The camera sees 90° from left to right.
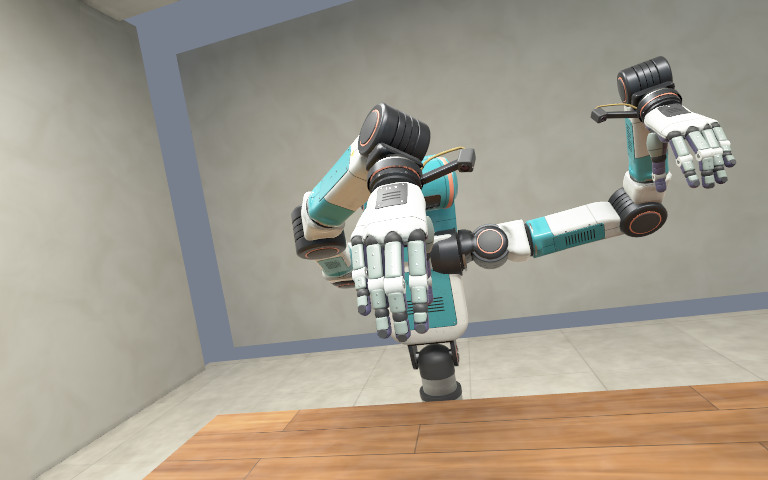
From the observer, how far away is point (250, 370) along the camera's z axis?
3.717 m

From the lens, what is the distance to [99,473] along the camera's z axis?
91.91 inches

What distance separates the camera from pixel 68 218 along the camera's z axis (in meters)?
2.849

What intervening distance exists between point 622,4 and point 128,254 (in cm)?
491.1

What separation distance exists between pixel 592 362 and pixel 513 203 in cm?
168.5

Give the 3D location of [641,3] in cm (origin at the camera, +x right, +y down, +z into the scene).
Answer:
(231.3, -212.4, 344.9)

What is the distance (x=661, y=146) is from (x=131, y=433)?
138.83 inches

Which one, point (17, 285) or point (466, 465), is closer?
point (466, 465)

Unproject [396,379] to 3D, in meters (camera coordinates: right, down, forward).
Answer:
(0.096, 1.071, 2.947)

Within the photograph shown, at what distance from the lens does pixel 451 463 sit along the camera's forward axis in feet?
2.287

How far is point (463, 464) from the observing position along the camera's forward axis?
2.261 ft

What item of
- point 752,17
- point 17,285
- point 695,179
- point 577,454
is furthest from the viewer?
point 752,17

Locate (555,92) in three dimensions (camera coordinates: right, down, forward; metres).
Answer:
(1.634, -1.406, 3.659)

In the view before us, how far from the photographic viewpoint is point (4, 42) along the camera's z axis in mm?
2612

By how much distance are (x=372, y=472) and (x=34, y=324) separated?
2917 mm

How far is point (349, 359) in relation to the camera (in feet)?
11.661

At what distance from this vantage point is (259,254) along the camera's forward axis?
4.453 meters

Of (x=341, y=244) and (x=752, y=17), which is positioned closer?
(x=341, y=244)

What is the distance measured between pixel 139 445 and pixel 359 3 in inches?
169.18

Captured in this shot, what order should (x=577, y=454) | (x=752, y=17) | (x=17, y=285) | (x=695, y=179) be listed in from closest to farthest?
(x=695, y=179) → (x=577, y=454) → (x=17, y=285) → (x=752, y=17)

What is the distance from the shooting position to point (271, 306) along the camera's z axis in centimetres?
448.3

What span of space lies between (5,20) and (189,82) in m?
1.855

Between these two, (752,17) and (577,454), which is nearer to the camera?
(577,454)
